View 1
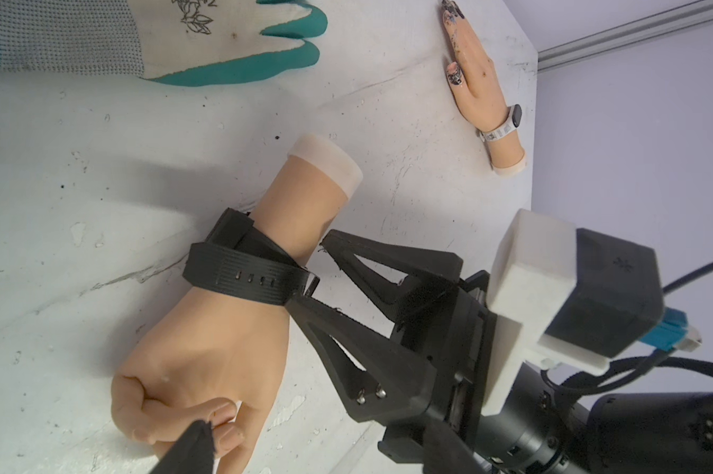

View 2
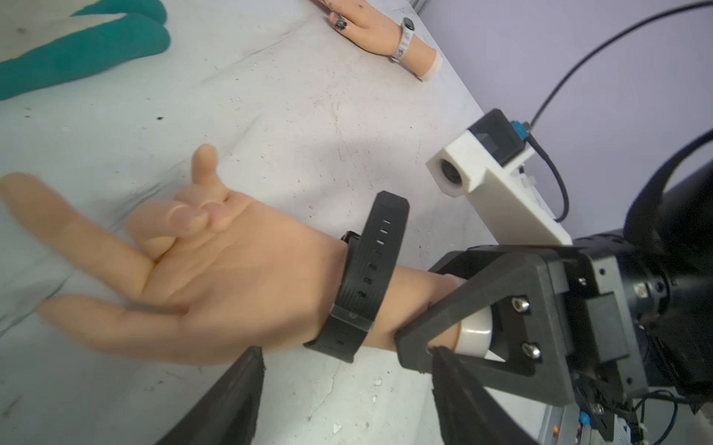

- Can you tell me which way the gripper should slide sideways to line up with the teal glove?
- Left.
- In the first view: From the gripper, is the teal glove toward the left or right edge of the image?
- Left.
